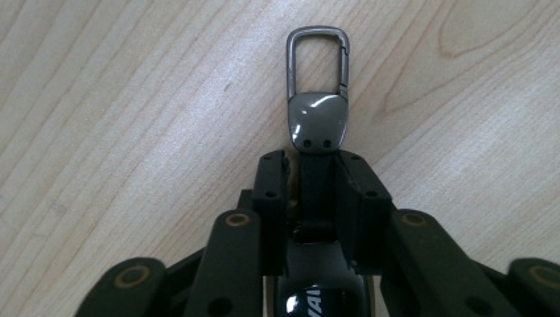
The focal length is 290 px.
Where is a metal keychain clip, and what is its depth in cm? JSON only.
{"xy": [317, 108], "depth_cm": 8.5}
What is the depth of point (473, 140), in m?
0.108
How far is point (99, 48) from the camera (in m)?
0.103
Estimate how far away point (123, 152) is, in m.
0.112
